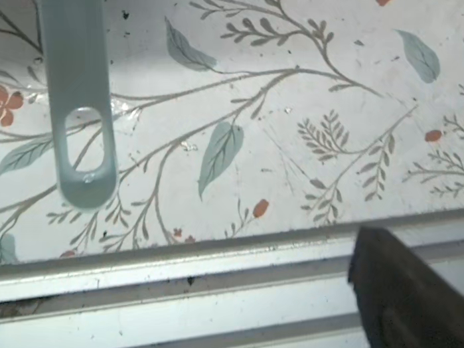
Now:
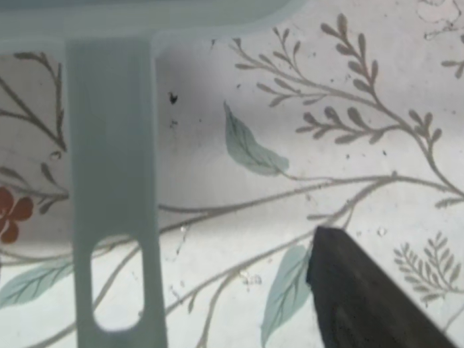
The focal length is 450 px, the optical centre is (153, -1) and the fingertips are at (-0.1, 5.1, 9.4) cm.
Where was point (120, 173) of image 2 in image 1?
[83, 64]
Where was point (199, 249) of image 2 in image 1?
[150, 126]
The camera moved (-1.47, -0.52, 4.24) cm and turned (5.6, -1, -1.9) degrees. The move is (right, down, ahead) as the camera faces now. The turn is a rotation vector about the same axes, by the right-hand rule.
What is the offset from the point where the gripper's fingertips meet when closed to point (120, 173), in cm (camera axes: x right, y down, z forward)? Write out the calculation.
Match in image 1: (83, 64)
Lens distortion: small
With the camera's turn undone = (83, 64) rotated by (-5.6, 1, 1.9) degrees = (87, 107)
Disparity in y = 107 - 173 = -66 px
Pixels from centre = 107 - (-1) = 108 px
Depth = (focal length * move down - pixels from centre * move ahead) / disparity = (450 * (-0.52) - 108 * 4.24) / (-66) = (-234 - 457.92) / (-66) = -691.92 / (-66) = 10.5 cm
Right of the camera ≈ -0.8 cm
Down from the camera ≈ 3.8 cm
Offset = (right, down, depth) - fingertips = (-0.8, 3.8, 10.5) - (-0.1, 5.1, 9.4) = (-0.7, -1.3, 1.1) cm
Between the fingers? no
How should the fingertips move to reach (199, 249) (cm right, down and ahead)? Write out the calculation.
Match in image 1: (150, 126)
Lens distortion: small
With the camera's turn undone = (150, 126) rotated by (-5.6, 1, 1.9) degrees = (153, 175)
Disparity in y = 175 - 249 = -74 px
Pixels from centre = 175 - (-1) = 176 px
Depth = (focal length * move down - pixels from centre * move ahead) / disparity = (450 * (-0.52) - 176 * 4.24) / (-74) = (-234 - 746.24) / (-74) = -980.24 / (-74) = 13.2 cm
Right of the camera ≈ 1.4 cm
Down from the camera ≈ 6.9 cm
Offset = (right, down, depth) - fingertips = (1.4, 6.9, 13.2) - (-0.1, 5.1, 9.4) = (1.5, 1.8, 3.8) cm
Between the fingers? no
